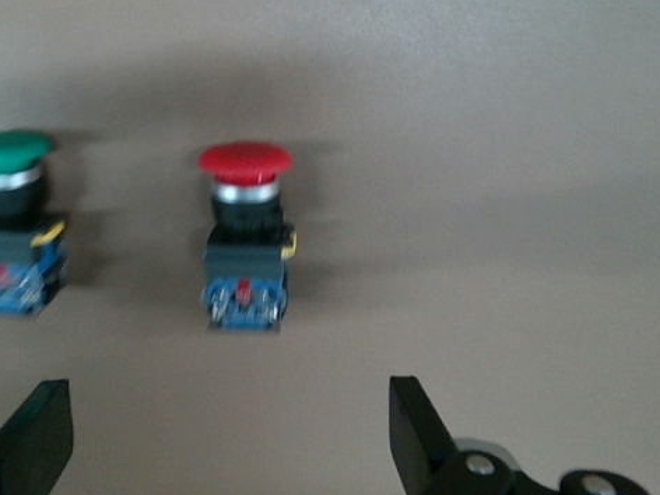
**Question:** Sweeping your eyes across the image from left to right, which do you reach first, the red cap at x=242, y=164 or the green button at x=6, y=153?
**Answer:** The green button.

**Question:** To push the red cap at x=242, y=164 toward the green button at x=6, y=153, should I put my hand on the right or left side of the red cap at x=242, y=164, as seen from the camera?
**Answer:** Right.

